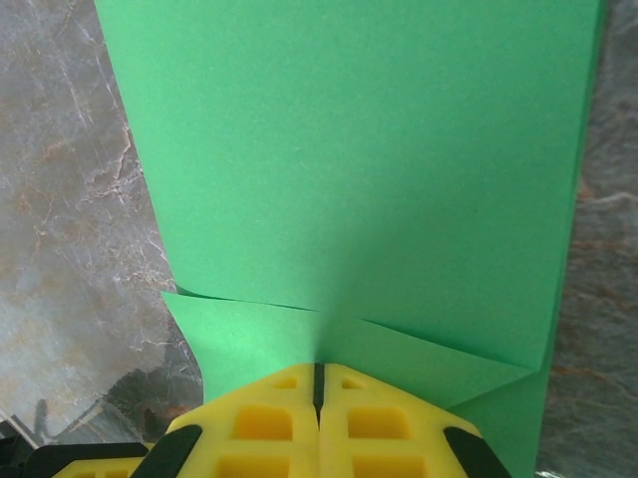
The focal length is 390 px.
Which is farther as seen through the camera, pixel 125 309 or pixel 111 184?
pixel 125 309

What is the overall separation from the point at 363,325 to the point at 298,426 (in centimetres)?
2.4

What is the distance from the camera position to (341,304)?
82 mm

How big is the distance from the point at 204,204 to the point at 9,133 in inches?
4.91

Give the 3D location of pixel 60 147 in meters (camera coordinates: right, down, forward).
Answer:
(-0.093, -0.031, 0.137)

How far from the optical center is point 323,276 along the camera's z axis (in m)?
0.082

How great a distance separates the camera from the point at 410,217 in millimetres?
66

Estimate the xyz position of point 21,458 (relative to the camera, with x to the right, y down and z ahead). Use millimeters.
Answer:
(-127, 94, 163)

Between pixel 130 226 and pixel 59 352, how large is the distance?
14.7cm

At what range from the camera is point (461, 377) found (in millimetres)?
71

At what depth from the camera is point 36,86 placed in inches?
5.20

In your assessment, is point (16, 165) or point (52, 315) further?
point (52, 315)

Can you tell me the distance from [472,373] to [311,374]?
1.27 inches

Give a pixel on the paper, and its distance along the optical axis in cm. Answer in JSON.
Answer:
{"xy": [359, 159], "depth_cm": 6.8}

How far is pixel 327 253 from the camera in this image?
79mm

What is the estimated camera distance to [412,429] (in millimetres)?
65

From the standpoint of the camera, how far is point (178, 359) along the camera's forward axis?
0.137m

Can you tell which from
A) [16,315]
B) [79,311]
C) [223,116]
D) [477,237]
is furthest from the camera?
[16,315]
